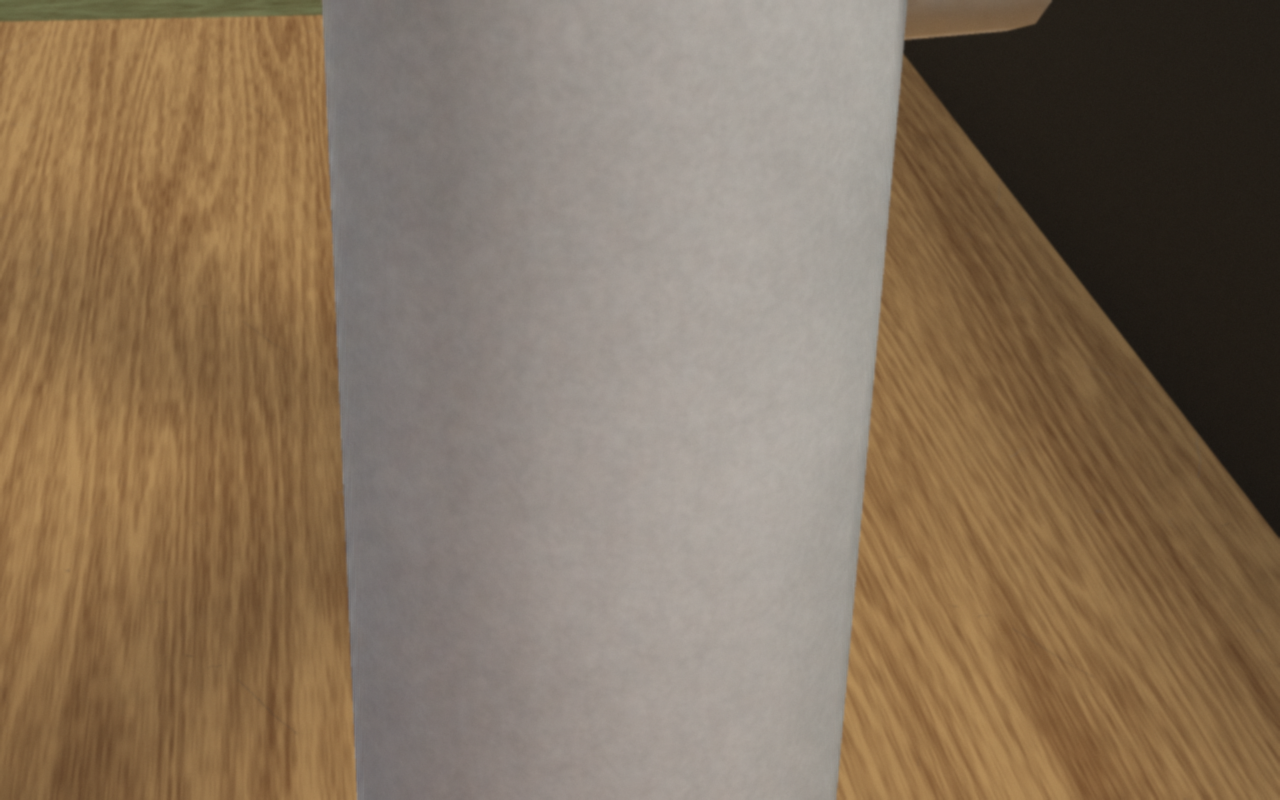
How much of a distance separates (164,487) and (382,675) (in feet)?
1.88

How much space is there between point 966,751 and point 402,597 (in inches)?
18.40

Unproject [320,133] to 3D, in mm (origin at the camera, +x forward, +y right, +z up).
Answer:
(1050, -157, 131)

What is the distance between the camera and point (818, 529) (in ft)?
0.63

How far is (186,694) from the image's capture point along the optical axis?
2.128 ft

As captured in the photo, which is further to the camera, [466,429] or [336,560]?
[336,560]

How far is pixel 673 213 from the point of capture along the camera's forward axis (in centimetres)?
16.6

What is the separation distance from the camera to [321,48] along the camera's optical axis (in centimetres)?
115.8

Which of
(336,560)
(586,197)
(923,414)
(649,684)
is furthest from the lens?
(923,414)

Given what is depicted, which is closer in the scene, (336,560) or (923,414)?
(336,560)

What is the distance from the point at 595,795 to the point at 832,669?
0.03 meters

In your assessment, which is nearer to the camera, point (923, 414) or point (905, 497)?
point (905, 497)

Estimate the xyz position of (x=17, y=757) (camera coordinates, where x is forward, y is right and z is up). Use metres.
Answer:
(0.620, -0.181, -0.104)

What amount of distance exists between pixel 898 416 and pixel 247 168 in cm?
36.2

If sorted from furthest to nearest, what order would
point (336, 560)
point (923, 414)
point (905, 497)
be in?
point (923, 414), point (905, 497), point (336, 560)

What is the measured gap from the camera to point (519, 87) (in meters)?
0.16

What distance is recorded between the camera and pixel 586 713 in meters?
0.19

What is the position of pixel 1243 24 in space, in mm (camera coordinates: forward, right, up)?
(755, 213, 133)

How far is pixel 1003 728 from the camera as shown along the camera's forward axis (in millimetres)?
646

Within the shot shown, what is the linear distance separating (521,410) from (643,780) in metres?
0.04

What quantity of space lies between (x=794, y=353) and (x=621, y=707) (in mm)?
36

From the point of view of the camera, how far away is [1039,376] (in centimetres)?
84.8

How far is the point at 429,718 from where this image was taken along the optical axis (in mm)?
195
